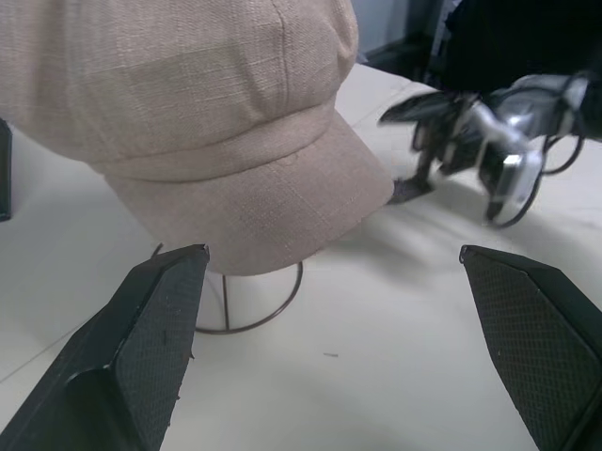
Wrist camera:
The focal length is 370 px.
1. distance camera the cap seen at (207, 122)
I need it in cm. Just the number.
15.4
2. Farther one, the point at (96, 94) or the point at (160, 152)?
point at (160, 152)
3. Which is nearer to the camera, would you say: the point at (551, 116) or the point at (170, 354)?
point at (170, 354)
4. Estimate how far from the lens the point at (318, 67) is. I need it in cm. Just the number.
16.1
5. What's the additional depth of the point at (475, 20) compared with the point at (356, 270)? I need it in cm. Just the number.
45.6
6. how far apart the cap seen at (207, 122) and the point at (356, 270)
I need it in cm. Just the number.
25.0
